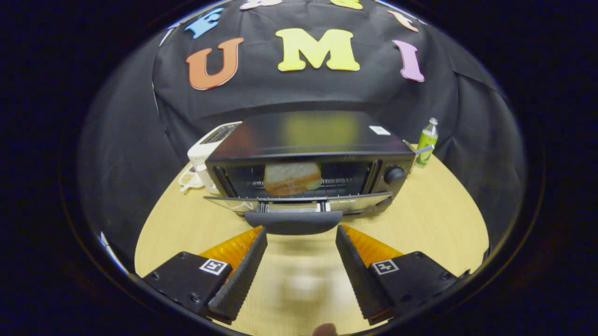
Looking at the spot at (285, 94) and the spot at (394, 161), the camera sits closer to the spot at (394, 161).
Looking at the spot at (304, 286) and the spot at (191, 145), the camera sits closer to the spot at (304, 286).
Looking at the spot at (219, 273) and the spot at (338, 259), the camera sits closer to the spot at (219, 273).
